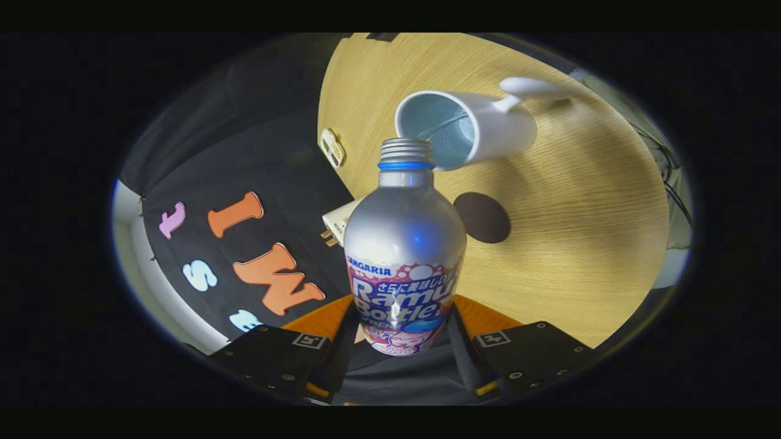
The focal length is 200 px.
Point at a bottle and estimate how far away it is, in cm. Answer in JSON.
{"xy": [405, 233], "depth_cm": 8.2}
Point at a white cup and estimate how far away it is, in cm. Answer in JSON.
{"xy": [500, 114], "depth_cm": 8.9}
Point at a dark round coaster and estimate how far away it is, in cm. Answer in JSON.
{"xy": [481, 211], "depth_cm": 21.8}
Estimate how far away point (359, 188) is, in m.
0.452
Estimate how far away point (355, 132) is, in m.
0.322
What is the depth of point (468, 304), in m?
0.117
